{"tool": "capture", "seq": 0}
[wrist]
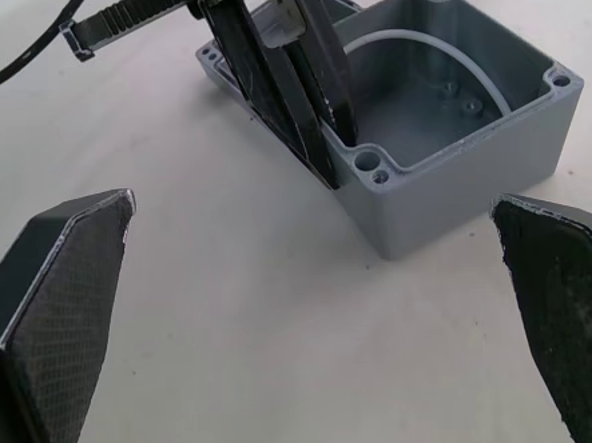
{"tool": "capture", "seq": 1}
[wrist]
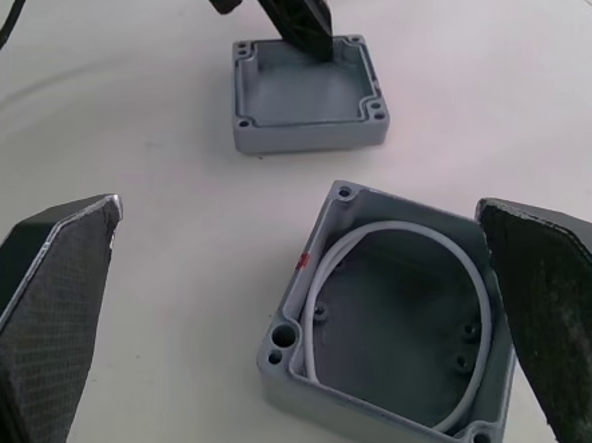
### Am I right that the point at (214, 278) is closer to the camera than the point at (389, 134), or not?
Yes.

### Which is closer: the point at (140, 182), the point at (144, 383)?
The point at (144, 383).

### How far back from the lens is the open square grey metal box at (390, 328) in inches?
7 inches.

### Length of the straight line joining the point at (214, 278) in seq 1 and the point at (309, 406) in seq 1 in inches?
3 inches.

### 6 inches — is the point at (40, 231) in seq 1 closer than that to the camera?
Yes.

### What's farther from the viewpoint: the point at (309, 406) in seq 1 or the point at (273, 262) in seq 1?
The point at (273, 262) in seq 1.

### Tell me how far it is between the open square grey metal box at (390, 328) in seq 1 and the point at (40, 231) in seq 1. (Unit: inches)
5 inches.

